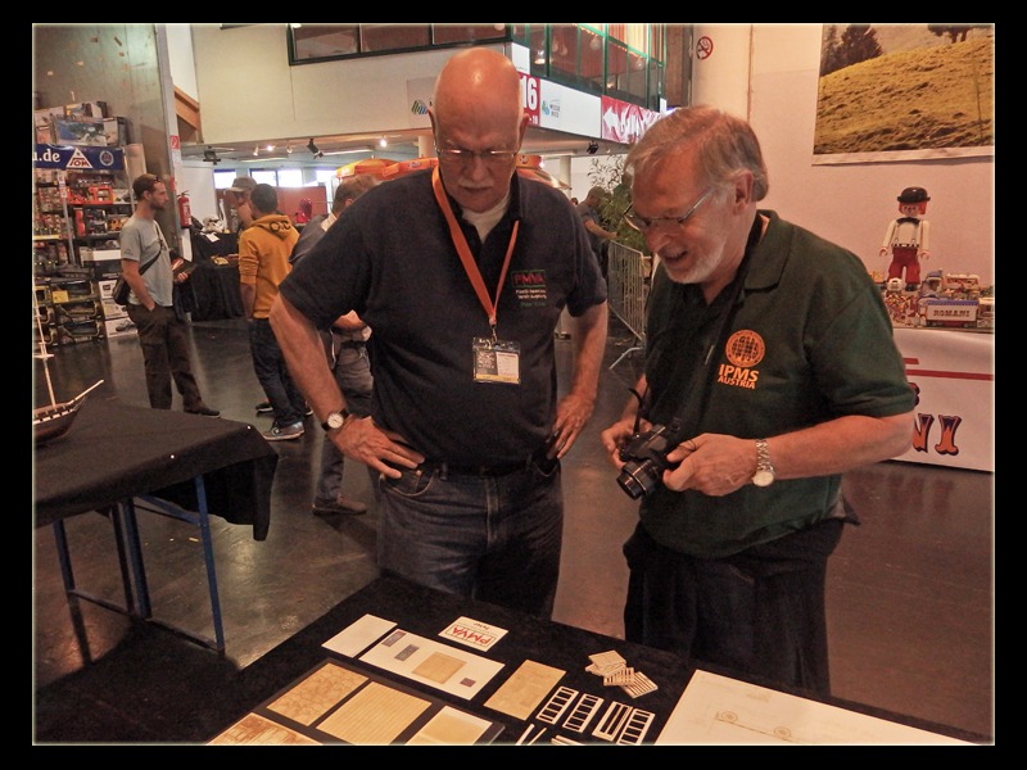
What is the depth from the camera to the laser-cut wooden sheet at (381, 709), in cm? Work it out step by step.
Edge pixels: (317, 729), (430, 704)
True size parallel to the image plane ≈ 15.7 cm
Size in the image = √((430 − 317)² + (729 − 704)²) = 116 px
Focal length ≈ 710 px
Depth = focal length × true size ÷ size in the image = 710 × 15.7 ÷ 116 = 96.1 cm
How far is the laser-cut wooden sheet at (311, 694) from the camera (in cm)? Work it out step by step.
Edge pixels: (266, 708), (367, 677)
True size parallel to the image plane ≈ 15.0 cm
Size in the image = √((367 − 266)² + (708 − 677)²) = 106 px
Depth = focal length × true size ÷ size in the image = 710 × 15.0 ÷ 106 = 100.5 cm
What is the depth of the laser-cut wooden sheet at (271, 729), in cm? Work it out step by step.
Edge pixels: (209, 743), (320, 744)
True size parallel to the image plane ≈ 14.6 cm
Size in the image = √((320 − 209)² + (744 − 743)²) = 111 px
Depth = focal length × true size ÷ size in the image = 710 × 14.6 ÷ 111 = 93.4 cm
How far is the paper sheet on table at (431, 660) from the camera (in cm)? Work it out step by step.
Edge pixels: (375, 645), (488, 683)
True size parallel to the image plane ≈ 18.0 cm
Size in the image = √((488 − 375)² + (683 − 645)²) = 119 px
Depth = focal length × true size ÷ size in the image = 710 × 18.0 ÷ 119 = 107.4 cm
